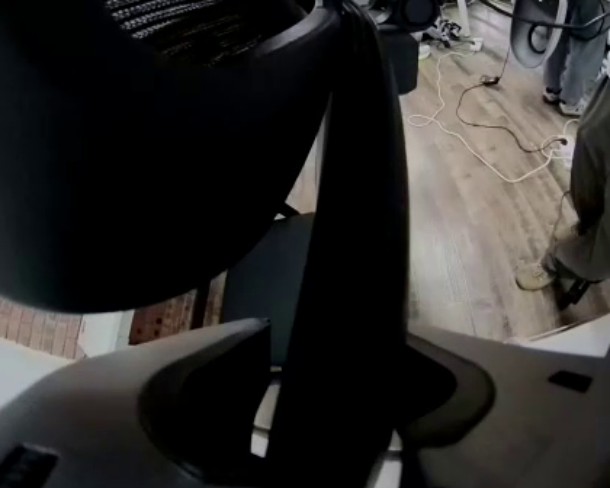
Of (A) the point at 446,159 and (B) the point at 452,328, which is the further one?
(A) the point at 446,159

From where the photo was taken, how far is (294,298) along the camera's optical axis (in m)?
1.245

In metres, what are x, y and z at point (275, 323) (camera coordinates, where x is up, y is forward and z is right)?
(-0.462, 1.259, -0.173)

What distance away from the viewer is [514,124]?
33.95 inches

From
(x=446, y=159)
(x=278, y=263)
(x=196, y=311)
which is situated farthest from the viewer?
(x=196, y=311)

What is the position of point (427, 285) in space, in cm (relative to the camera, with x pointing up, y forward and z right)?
(-20.1, 90.9, 54.9)

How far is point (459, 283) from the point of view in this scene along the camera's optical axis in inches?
32.77

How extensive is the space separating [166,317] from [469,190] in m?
2.457

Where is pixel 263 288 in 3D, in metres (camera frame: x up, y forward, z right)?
(-0.288, 1.409, -0.266)

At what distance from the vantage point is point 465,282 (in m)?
0.820

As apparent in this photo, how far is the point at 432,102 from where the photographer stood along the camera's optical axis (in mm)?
1256

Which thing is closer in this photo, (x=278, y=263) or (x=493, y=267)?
(x=493, y=267)

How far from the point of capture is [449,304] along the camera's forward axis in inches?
32.63

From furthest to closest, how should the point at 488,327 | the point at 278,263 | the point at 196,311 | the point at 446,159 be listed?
the point at 196,311
the point at 278,263
the point at 446,159
the point at 488,327

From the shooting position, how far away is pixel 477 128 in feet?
3.286

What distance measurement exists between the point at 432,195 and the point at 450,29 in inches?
82.79

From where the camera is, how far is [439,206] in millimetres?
1000

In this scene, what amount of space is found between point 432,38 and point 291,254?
2.742 metres

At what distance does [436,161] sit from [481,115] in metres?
0.512

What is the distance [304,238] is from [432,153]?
38.03 inches

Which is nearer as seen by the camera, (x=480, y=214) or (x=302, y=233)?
(x=480, y=214)

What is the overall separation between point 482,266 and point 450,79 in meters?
1.550

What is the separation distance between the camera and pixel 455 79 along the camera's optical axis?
3.968ft
